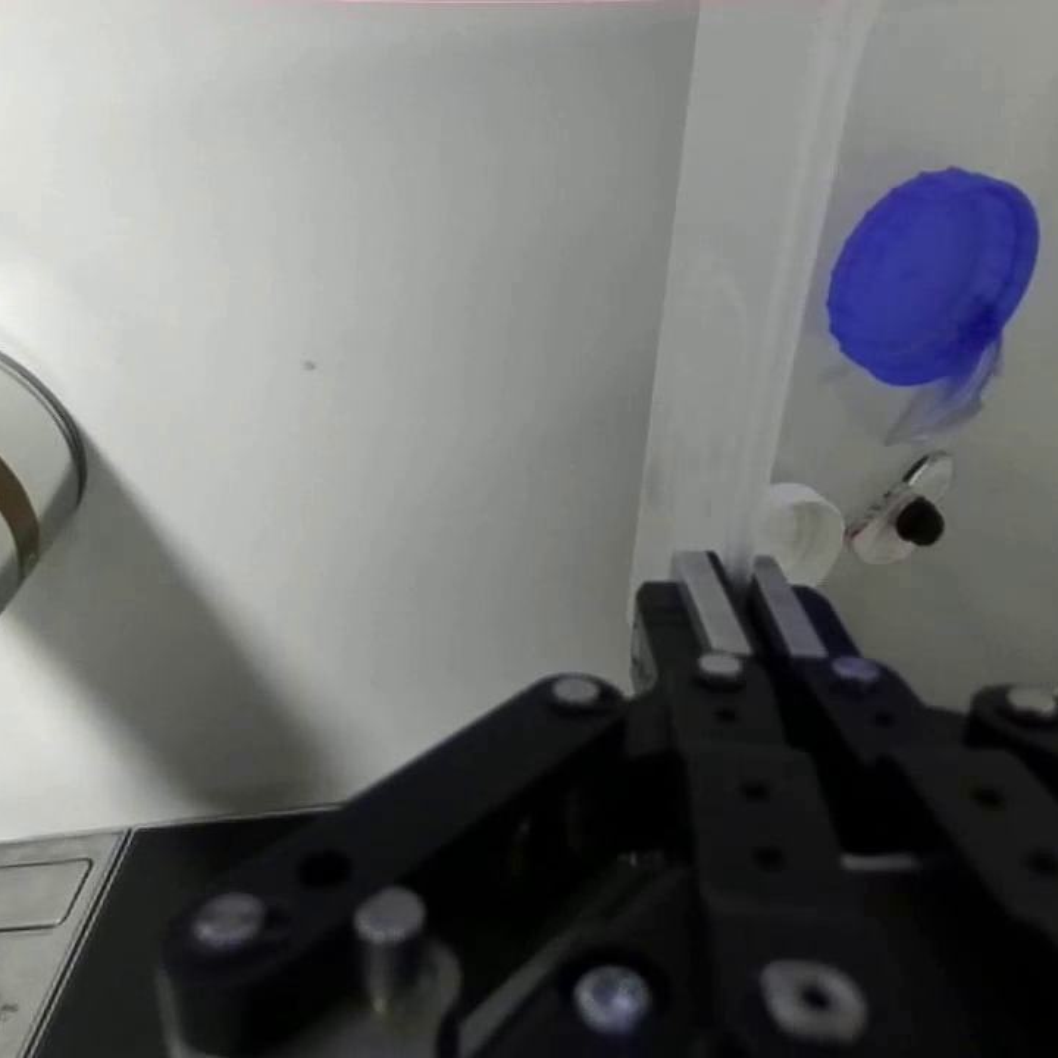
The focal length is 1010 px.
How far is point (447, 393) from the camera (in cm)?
26.9
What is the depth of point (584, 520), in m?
0.289
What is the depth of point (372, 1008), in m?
0.088
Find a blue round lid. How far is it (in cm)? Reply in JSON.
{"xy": [933, 275], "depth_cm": 22.3}
